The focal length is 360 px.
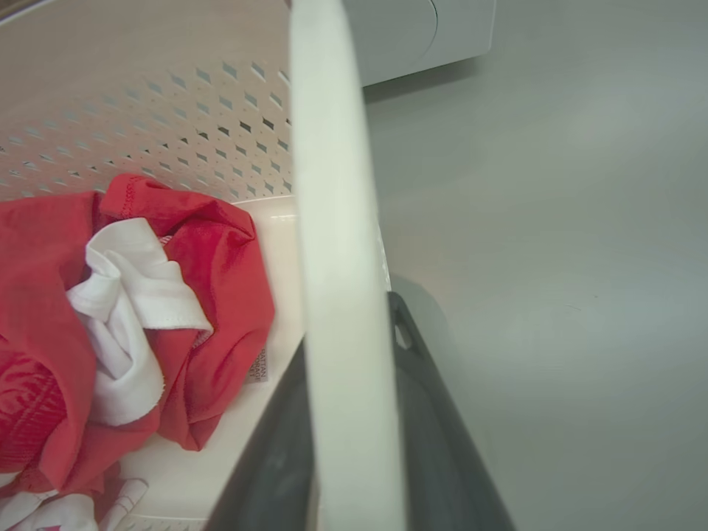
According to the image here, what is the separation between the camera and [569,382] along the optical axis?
0.166m

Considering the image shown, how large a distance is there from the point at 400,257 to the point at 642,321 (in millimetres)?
125

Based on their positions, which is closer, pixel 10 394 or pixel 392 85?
pixel 10 394

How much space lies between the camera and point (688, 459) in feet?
0.484

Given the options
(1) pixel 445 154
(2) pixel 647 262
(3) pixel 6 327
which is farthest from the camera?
(1) pixel 445 154

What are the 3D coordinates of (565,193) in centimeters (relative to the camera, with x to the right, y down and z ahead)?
(11.4, -3.9, 19.2)

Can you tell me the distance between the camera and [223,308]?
185mm

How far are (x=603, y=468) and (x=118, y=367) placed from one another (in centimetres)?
22.0

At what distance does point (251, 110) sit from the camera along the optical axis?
0.170 m

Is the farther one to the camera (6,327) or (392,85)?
(392,85)

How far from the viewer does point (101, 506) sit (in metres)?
0.194

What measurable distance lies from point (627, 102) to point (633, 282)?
102mm

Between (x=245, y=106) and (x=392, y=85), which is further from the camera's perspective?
(x=392, y=85)

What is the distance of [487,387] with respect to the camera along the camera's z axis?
177mm

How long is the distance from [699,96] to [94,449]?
13.40 inches

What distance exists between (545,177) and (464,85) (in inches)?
3.07

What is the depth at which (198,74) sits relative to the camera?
154mm

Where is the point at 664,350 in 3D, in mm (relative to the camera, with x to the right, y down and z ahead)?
(147, 40, 158)

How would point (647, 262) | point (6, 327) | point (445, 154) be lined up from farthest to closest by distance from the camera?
point (445, 154)
point (647, 262)
point (6, 327)

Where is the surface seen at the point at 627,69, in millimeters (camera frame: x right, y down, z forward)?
(153, -110, 199)

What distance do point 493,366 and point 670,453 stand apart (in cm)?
8.7

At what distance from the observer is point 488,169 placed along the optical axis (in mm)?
209

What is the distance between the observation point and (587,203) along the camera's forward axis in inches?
7.36
